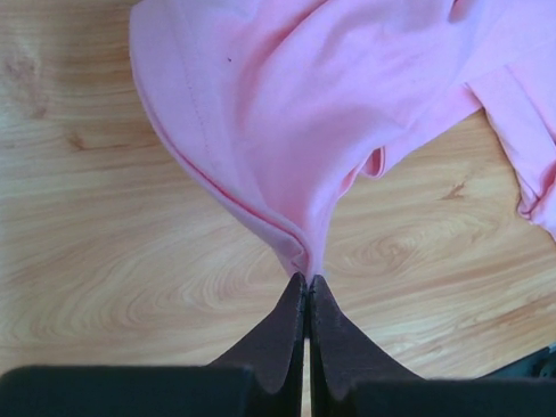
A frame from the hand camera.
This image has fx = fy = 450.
(1) Find the difference in distance from the camera, the surface at x=555, y=3 versus the surface at x=17, y=131. (in centimetres) Number only.
Solution: 8.2
(2) How far into the scene is the surface at x=190, y=116, counting from the camera in centimetres? Number only.
Solution: 18.8
(3) Can you tell if the surface at x=544, y=42 is more than 10cm away from the camera?
Solution: Yes.
(4) Tell me the distance from the viewpoint to the surface at x=129, y=123. (in centimetres) Number only.
Solution: 22.0
(5) The surface at x=544, y=42 and the surface at x=190, y=116: distance in centimetres? Number only.
Solution: 25.1
(6) Find the depth of the surface at x=196, y=147. (in centimetres) Number only.
Solution: 18.5
